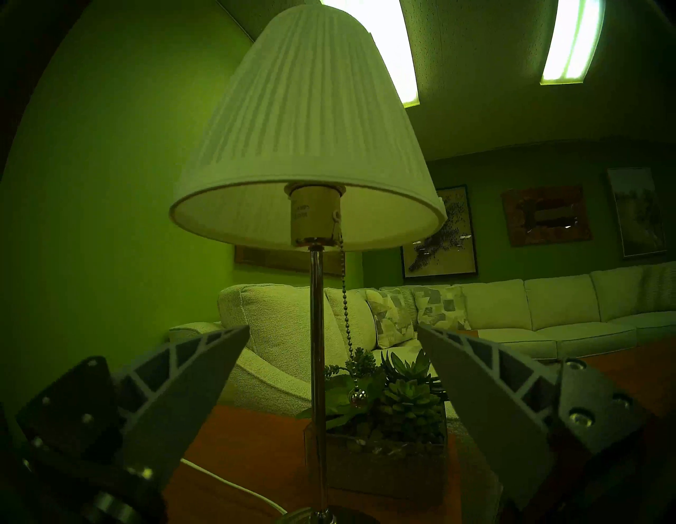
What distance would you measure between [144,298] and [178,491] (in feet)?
2.110

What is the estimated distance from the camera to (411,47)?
1463mm

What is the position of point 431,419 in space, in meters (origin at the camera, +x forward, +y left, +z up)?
(0.315, -0.130, -0.211)

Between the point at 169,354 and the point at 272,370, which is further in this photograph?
the point at 272,370

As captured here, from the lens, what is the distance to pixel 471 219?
270.7 centimetres

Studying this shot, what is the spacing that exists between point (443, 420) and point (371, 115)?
1.258 ft

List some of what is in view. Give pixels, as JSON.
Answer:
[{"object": "string", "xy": [345, 303]}, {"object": "small ball weight", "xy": [357, 394]}]

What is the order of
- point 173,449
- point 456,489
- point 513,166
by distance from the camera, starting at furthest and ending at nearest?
point 513,166, point 456,489, point 173,449

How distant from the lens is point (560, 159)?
93.36 inches

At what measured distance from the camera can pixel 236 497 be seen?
0.296 meters

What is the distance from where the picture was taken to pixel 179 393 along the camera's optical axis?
2.57 inches

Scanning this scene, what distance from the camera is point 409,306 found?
89.88 inches

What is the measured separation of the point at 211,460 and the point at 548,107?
3.198 meters

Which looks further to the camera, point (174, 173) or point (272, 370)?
point (174, 173)

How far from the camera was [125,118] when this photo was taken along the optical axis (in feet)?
2.347

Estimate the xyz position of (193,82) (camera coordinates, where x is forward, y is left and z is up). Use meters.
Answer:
(0.988, 0.612, 0.776)

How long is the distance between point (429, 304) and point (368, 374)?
1982mm

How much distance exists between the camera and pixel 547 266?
2.362 metres
